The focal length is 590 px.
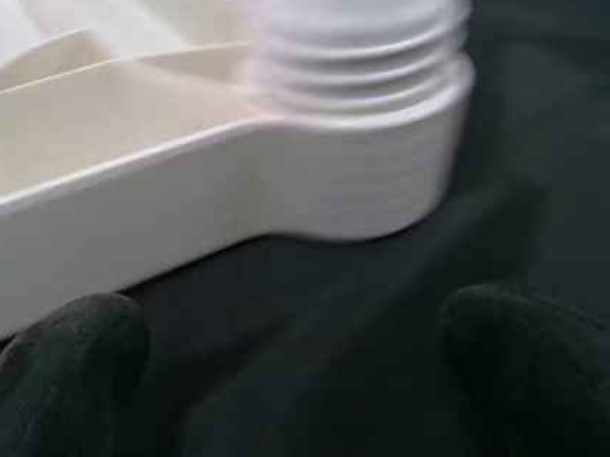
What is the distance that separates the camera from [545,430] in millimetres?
74

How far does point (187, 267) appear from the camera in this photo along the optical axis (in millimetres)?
139

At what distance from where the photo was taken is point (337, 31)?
0.116m

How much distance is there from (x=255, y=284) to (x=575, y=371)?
0.078m

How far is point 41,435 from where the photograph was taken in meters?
0.060

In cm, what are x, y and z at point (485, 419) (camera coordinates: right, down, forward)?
(2.8, 3.1, 9.5)

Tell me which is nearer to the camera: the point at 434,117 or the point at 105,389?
the point at 105,389

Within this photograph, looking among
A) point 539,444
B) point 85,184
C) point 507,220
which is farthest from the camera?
point 507,220

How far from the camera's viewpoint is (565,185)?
161mm

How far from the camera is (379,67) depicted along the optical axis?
0.120m

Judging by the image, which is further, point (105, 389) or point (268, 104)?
point (268, 104)

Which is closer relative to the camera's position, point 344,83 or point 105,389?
point 105,389

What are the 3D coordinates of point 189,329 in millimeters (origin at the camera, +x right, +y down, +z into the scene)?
(-25, 22, 126)

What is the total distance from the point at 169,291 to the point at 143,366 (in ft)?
0.140

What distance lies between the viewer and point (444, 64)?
0.433 ft

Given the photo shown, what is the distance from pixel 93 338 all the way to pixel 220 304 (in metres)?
0.055

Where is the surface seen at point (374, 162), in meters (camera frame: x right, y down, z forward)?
(0.015, -0.014, 0.130)

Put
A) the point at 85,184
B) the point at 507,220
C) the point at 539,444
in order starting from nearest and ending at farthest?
1. the point at 539,444
2. the point at 85,184
3. the point at 507,220

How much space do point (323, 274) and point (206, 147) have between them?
43 mm

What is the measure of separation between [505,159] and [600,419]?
113 millimetres

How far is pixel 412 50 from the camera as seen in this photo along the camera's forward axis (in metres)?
0.121

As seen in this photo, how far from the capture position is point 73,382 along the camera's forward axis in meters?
0.068
